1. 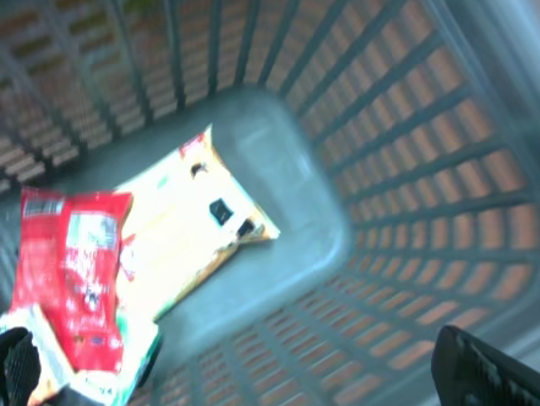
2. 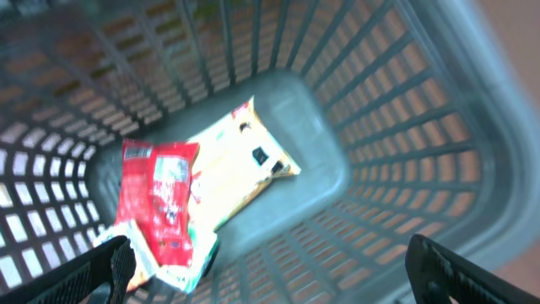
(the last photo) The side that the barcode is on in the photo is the left.
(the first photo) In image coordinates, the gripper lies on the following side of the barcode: right.
